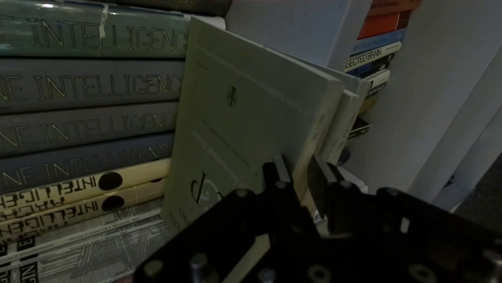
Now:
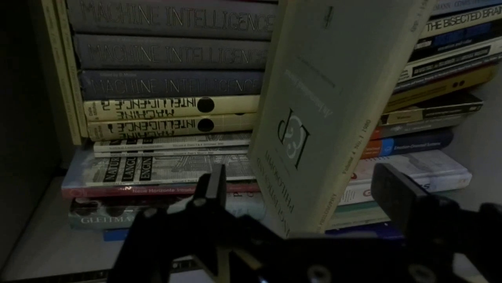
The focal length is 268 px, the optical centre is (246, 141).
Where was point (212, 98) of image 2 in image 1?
[119, 171]
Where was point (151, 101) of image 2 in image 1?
[25, 194]
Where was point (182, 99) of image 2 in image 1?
[76, 181]
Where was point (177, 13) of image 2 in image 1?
[55, 83]
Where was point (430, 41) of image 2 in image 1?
hidden
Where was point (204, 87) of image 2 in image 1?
[105, 162]
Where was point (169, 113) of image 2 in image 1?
[57, 203]
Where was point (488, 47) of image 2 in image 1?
[372, 82]
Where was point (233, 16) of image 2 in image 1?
[138, 79]
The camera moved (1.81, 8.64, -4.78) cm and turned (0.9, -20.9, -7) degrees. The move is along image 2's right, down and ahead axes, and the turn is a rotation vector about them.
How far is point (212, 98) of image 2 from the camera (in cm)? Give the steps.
Match in image 1: (119, 171)
Lens distortion: small
With the camera's turn undone = (119, 171) rotated by (-0.9, 20.9, 7) degrees = (222, 164)
Shift in y = 164 - 98 = 66 px
Pixels from centre = 164 - 141 = 23 px
Depth = (focal length * move down - pixels from centre * move ahead) / shift = (268 * 8.64 - 23 * (-4.78)) / 66 = (2315.52 - (-109.94)) / 66 = 2425.46 / 66 = 36.7 cm
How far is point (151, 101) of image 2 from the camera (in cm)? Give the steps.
Match in image 1: (25, 194)
Lens distortion: small
With the camera's turn undone = (25, 194) rotated by (-0.9, 20.9, 7) degrees = (151, 171)
Shift in y = 171 - 101 = 70 px
Pixels from centre = 171 - 141 = 30 px
Depth = (focal length * move down - pixels from centre * move ahead) / shift = (268 * 8.64 - 30 * (-4.78)) / 70 = (2315.52 - (-143.4)) / 70 = 2458.92 / 70 = 35.1 cm
